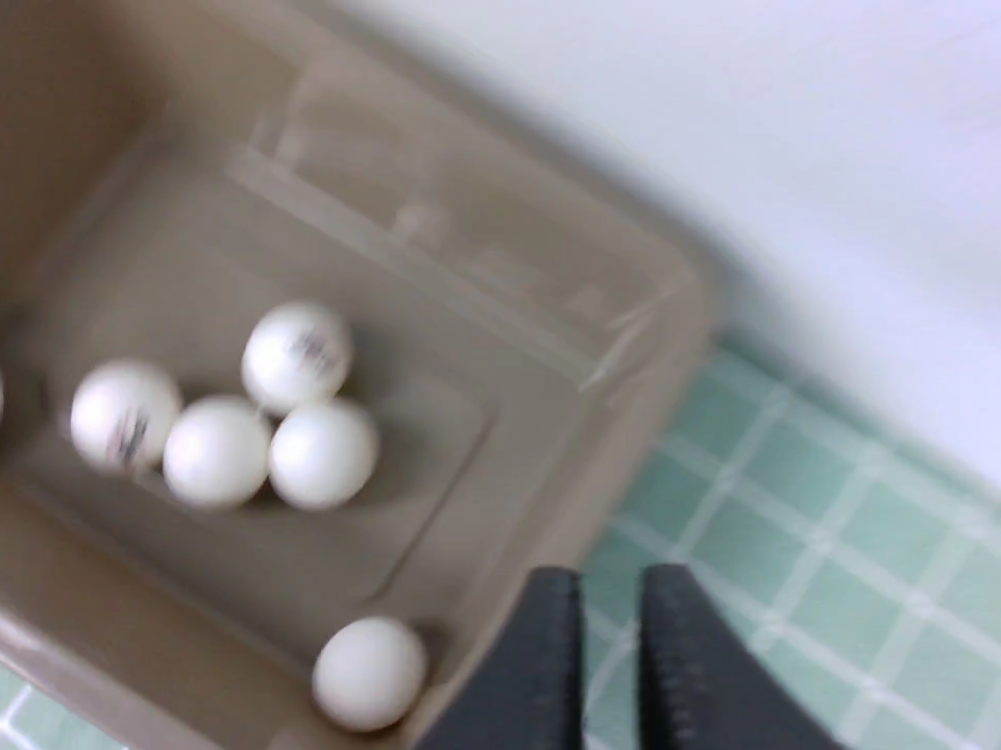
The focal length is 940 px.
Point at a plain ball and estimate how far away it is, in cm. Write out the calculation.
Location: (371, 665)
Edges: (334, 636), (407, 709)
Size in pixels = √((407 - 334)² + (709 - 636)²) = 103 px
Physical size ≈ 3.5 cm
Distance from the camera = focal length × physical size / size in pixels = 940 × 3.5 / 103 = 31.9 cm
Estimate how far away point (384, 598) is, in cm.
34.6
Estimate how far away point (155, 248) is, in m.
0.37
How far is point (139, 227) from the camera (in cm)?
36.9
